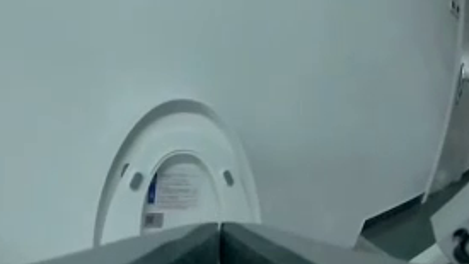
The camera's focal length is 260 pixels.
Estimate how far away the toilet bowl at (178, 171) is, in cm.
61.1
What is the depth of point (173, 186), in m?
0.608
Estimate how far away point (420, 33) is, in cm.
114.1
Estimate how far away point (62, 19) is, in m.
0.522
